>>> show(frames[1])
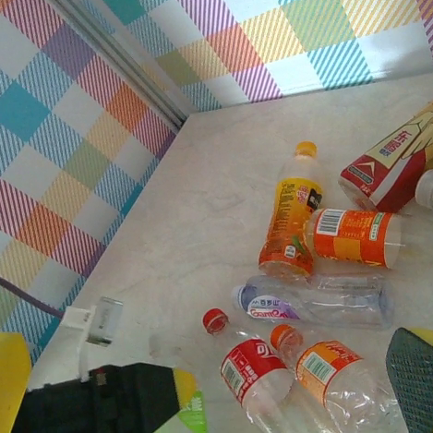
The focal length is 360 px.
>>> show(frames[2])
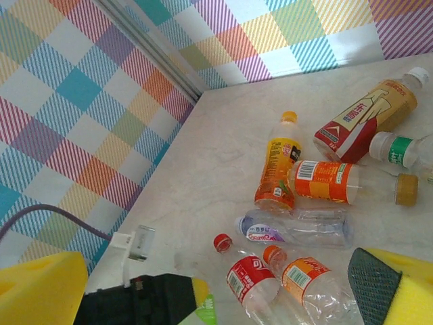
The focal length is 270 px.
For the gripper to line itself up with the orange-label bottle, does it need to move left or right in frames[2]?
right
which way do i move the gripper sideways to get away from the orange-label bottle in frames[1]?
left
